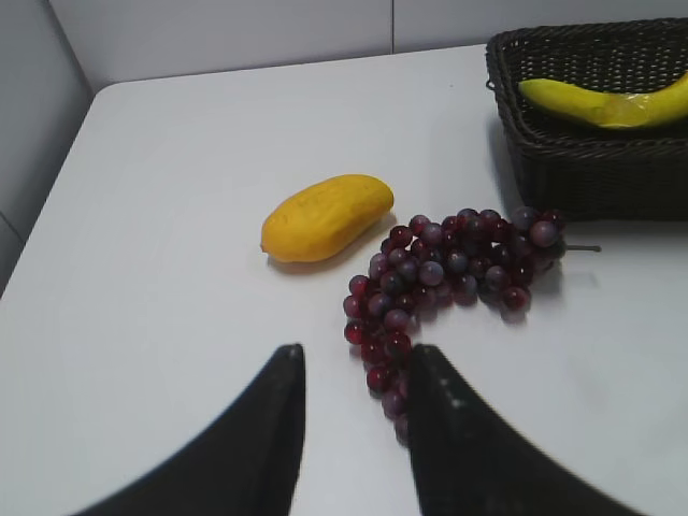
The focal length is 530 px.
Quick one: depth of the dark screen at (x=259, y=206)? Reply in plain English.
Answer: I can't answer that: there isn't a dark screen in the photo.
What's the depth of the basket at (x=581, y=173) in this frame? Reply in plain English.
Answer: 41.7 cm.
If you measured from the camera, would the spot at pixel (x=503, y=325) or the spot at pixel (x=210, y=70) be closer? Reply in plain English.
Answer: The nearer one is the spot at pixel (x=503, y=325).
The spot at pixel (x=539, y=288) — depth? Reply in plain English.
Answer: Somewhere near 41.9 cm.
